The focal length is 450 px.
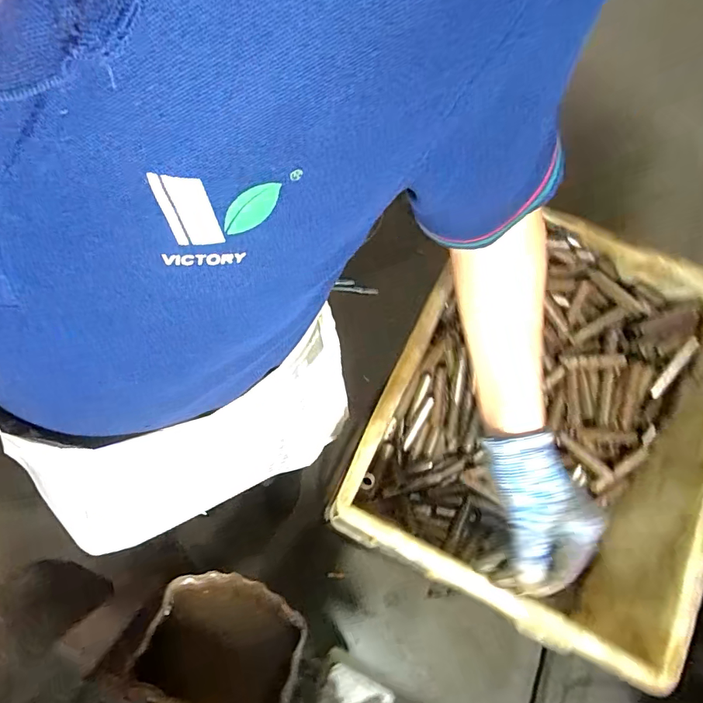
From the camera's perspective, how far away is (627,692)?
41.41 inches

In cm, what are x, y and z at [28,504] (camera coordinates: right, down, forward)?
(-85.9, 40.6, 105.3)

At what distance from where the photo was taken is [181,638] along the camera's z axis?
0.726m

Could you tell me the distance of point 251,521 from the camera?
1145 mm

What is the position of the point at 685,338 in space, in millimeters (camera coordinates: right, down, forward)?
(398, -9, 612)

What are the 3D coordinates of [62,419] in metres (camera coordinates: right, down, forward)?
(-0.184, 0.043, 0.260)

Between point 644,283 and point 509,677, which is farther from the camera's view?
point 509,677

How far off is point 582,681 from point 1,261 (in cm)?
138.0

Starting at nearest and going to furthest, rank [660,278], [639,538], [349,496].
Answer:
1. [349,496]
2. [639,538]
3. [660,278]

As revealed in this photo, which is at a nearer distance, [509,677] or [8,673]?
[8,673]

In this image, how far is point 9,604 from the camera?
1.892ft

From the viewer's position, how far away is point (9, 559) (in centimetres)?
93.8

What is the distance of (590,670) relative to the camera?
1.047m

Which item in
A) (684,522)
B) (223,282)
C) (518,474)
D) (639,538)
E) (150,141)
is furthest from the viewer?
(639,538)

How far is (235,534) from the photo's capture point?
1.133m

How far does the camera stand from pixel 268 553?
1.092 m

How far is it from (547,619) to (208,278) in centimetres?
46.2

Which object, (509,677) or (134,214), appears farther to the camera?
(509,677)

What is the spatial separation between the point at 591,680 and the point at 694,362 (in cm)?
88.1

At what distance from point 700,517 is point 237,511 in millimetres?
985

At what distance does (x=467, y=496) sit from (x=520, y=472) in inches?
10.31

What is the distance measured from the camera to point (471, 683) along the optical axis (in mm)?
1112

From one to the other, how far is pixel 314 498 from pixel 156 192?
45.72 inches
